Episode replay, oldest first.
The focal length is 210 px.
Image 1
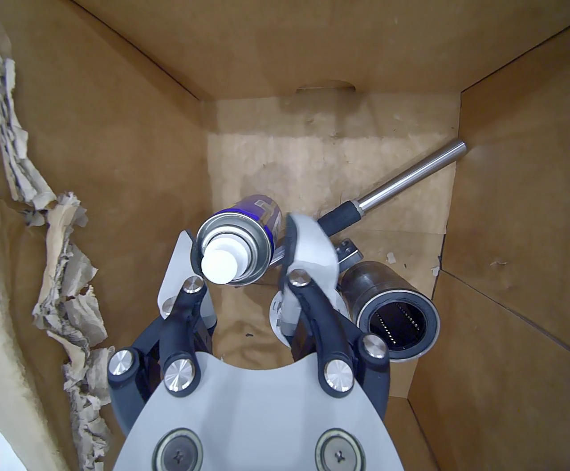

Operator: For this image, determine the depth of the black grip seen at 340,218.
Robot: 18.0 centimetres
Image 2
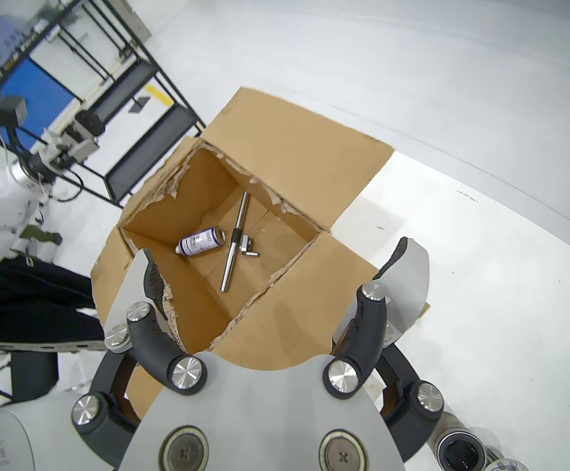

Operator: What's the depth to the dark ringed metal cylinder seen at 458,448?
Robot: 20.0 centimetres
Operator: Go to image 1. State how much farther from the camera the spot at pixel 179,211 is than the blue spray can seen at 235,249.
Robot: 6.5 centimetres
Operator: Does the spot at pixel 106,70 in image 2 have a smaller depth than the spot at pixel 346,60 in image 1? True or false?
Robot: false
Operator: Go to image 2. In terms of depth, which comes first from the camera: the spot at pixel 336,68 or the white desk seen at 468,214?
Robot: the white desk seen at 468,214
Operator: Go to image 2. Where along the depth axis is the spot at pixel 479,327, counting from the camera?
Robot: 27.8 centimetres
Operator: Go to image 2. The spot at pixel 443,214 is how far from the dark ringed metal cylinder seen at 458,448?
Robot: 31.1 centimetres
